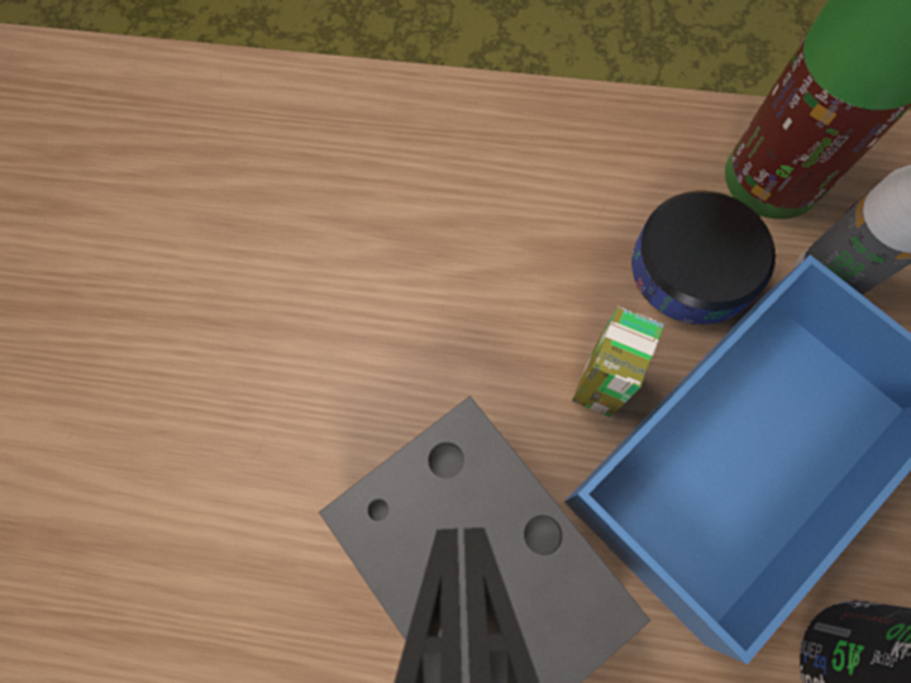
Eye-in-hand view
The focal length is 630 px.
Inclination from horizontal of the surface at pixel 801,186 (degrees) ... 90
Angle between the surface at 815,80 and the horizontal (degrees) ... 89
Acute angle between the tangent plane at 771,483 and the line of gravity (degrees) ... 90
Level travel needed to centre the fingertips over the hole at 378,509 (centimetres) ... 5
